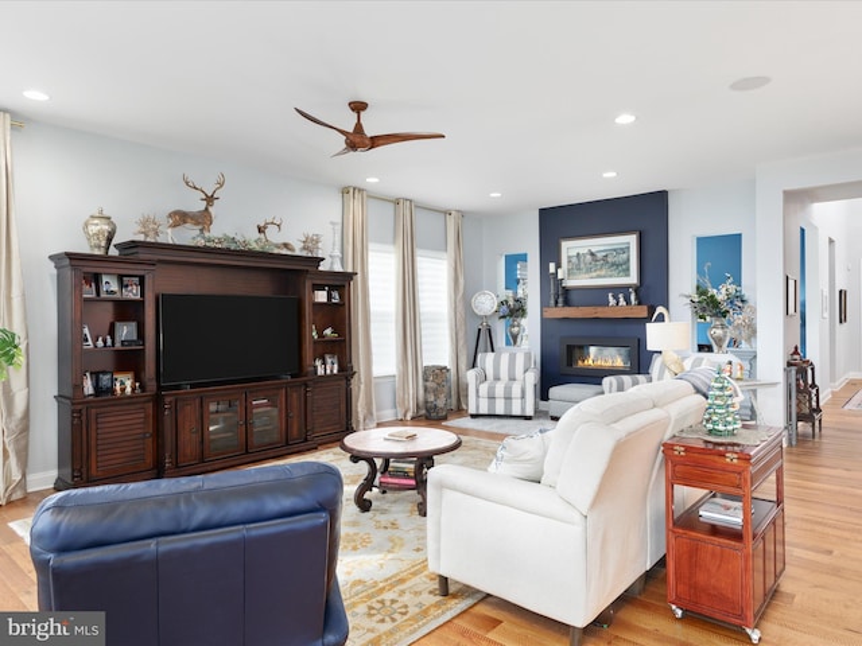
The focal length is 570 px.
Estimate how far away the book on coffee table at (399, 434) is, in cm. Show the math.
Opposite edges: (386, 435), (417, 435)
Real size ≈ 22.0 cm
Size in the image = 417 - 386 = 31 px
Distance from the camera = focal length × real size / size in the image = 570 × 22.0 / 31 = 404.5 cm
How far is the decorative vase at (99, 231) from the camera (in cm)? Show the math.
Opposite edges: (99, 208), (99, 254)
Real size ≈ 36.5 cm
Size in the image = 254 - 208 = 46 px
Distance from the camera = focal length × real size / size in the image = 570 × 36.5 / 46 = 452.3 cm
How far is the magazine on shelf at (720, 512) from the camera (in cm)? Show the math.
Opposite edges: (698, 509), (742, 518)
Real size ≈ 19.7 cm
Size in the image = √((742 - 698)² + (518 - 509)²) = 45 px
Distance from the camera = focal length × real size / size in the image = 570 × 19.7 / 45 = 249.5 cm
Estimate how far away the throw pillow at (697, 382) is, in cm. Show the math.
Opposite edges: (675, 376), (708, 396)
Real size ≈ 22.1 cm
Size in the image = √((708 - 675)² + (396 - 376)²) = 39 px
Distance from the camera = focal length × real size / size in the image = 570 × 22.1 / 39 = 323.0 cm
